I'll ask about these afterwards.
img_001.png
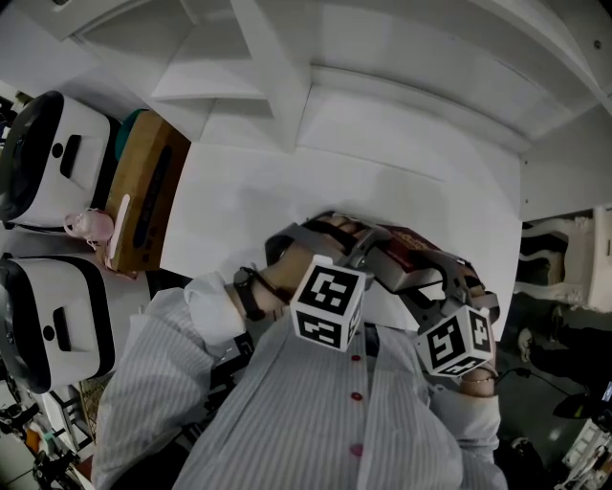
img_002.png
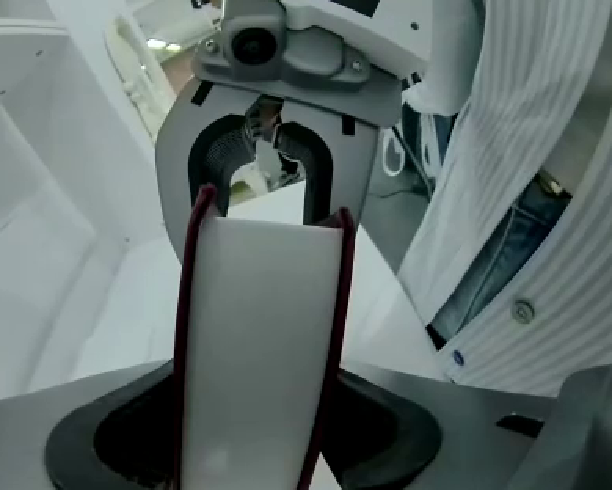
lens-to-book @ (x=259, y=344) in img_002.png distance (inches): 2.4
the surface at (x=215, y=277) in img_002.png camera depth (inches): 2.4
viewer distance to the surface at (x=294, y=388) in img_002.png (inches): 2.5
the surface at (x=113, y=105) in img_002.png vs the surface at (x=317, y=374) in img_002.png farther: surface at (x=113, y=105) in img_002.png
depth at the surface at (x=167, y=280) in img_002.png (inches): 17.6
